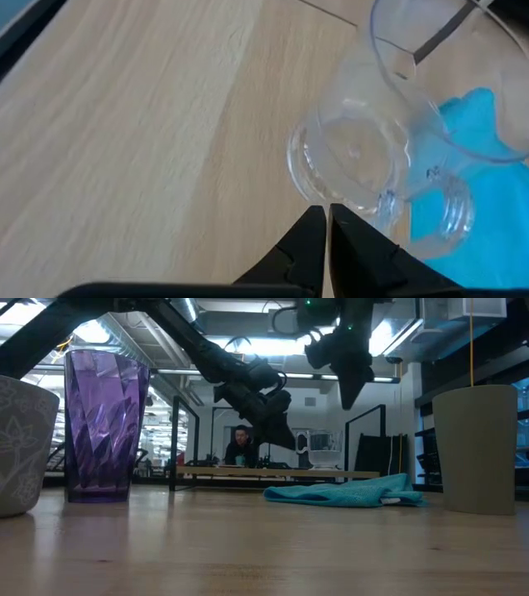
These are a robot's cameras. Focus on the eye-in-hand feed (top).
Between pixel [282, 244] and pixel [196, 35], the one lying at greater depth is pixel [196, 35].
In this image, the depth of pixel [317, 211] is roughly 9.6 cm.
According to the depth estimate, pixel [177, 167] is 15.3 cm from the camera.
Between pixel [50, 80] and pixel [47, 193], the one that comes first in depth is pixel [47, 193].
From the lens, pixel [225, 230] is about 14.6 cm away.
